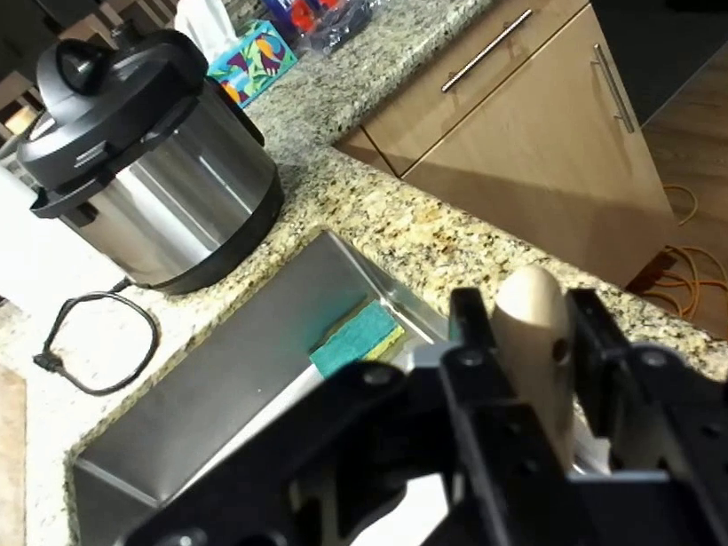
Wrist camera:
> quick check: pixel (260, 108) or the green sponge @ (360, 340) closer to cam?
green sponge @ (360, 340)
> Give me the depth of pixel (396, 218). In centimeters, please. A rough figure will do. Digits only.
68
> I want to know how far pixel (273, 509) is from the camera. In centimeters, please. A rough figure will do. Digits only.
9
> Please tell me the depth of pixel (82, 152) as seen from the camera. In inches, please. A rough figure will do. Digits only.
27
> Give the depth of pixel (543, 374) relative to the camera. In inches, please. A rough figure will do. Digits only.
6
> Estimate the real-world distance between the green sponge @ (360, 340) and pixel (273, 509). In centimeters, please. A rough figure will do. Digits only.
72
